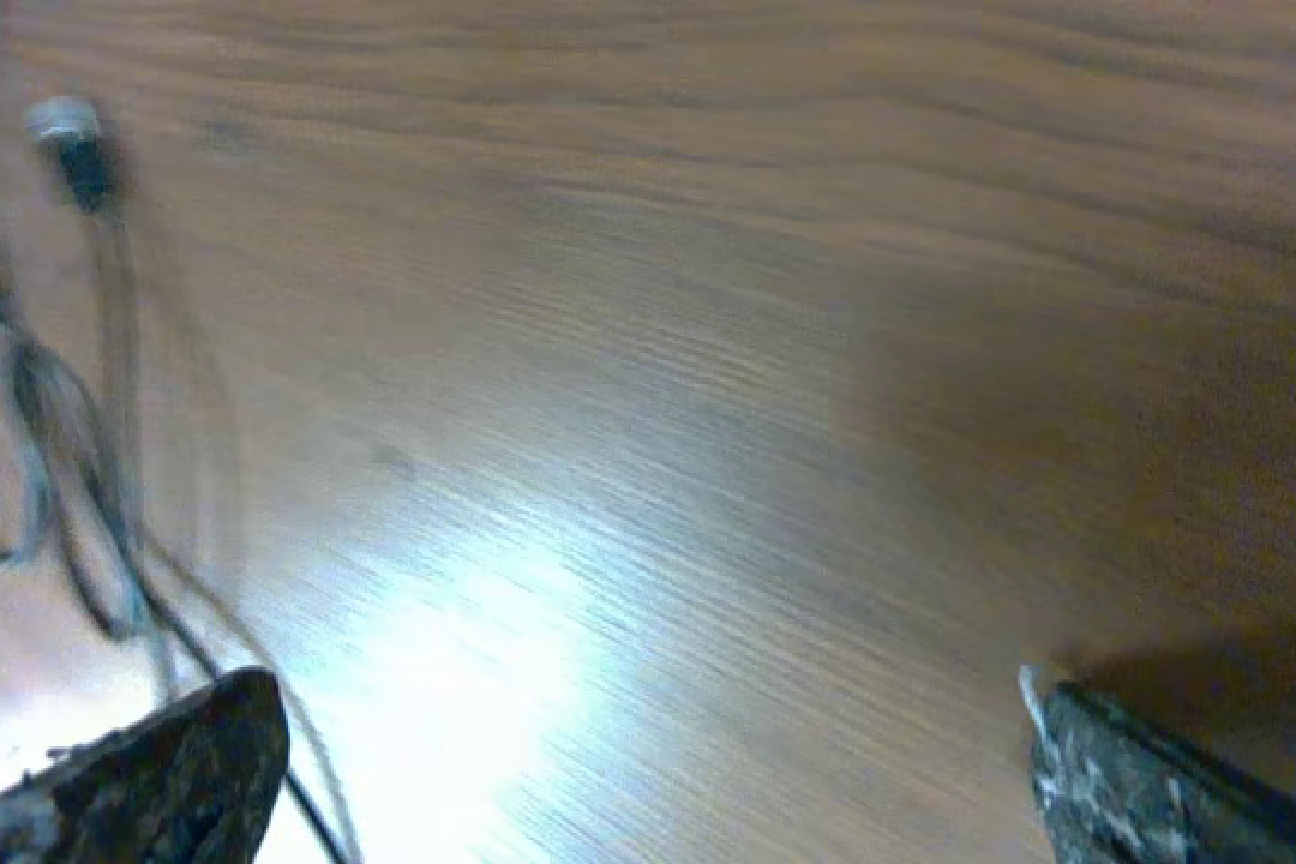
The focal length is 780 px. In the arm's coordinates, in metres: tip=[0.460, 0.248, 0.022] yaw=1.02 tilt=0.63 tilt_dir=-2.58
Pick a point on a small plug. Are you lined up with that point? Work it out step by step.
Small plug: pixel (63, 118)
Spot straight below the gripper: (769, 634)
Error right in the image ~ -0.236 m
Error up in the image ~ 0.103 m
Image right, in the arm's axes = (cos(yaw), sin(yaw)) = (cos(1.02), sin(1.02)) = (0.523, 0.852)
Image up, in the arm's axes = (-sin(yaw), cos(yaw)) = (-0.852, 0.523)
Move = error right * image right + error up * image up = -0.236 * (0.523, 0.852) + 0.103 * (-0.852, 0.523) = (-0.211, -0.147) m
New position = tip + move = (0.460, 0.248) + (-0.211, -0.147) = (0.249, 0.101) m
Length of the move = sqrt((-0.211)**2 + (-0.147)**2) = 0.257 m
Lined up (within 0.02 m)? 0.257 >= 0.02, so no
